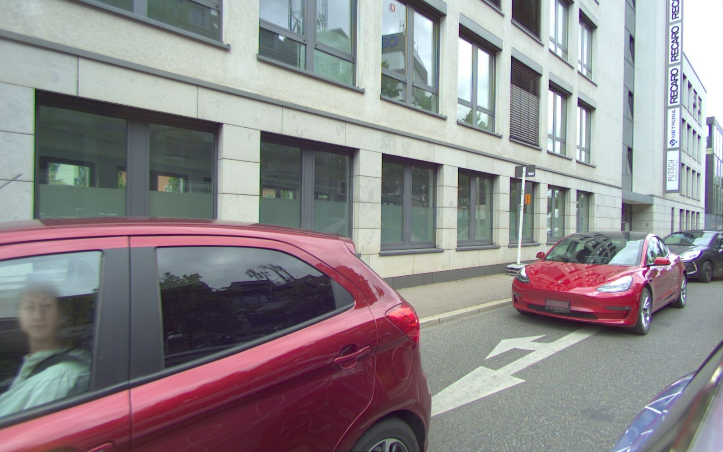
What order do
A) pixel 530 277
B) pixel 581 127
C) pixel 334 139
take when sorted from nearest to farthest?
pixel 530 277
pixel 334 139
pixel 581 127

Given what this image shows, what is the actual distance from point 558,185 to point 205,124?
12.8 m

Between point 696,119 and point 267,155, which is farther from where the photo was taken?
point 696,119

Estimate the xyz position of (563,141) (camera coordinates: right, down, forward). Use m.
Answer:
(8.10, -3.01, 14.63)

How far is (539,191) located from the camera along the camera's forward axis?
12.6m

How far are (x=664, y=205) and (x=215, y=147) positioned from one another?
28.8m

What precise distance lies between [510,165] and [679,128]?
847 inches

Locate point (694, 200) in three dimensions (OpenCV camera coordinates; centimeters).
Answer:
(2825, -173, 3126)

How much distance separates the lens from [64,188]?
4519mm

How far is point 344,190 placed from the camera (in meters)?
7.32

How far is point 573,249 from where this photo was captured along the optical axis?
768 centimetres

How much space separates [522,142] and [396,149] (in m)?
5.76

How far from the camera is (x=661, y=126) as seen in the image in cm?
2350

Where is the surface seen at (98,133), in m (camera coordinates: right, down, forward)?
(-4.91, -1.62, 7.12)

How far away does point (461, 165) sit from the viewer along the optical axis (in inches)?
381

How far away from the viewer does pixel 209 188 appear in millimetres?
5630

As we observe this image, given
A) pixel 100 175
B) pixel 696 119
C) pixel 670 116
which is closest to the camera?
pixel 100 175

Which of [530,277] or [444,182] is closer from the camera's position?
[530,277]

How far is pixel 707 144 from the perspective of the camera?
117 feet

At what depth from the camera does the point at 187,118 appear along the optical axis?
5326mm

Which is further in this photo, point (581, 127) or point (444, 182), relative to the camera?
point (581, 127)

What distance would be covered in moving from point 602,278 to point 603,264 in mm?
460

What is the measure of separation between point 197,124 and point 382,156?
3.80 meters
